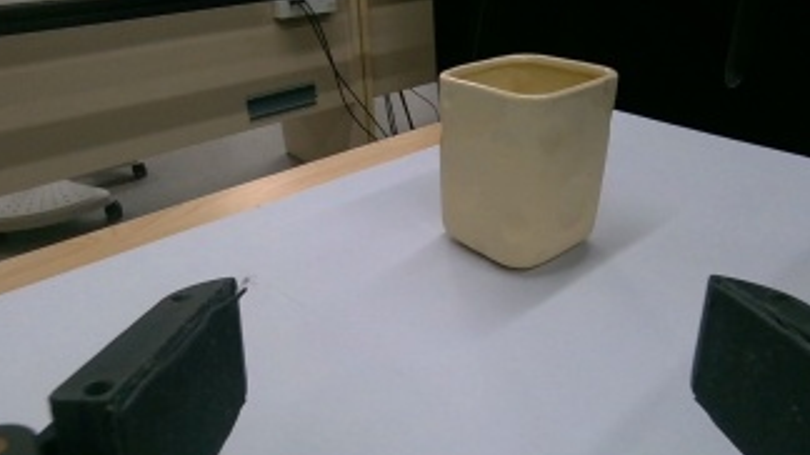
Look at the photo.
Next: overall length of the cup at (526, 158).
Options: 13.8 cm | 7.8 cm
13.8 cm
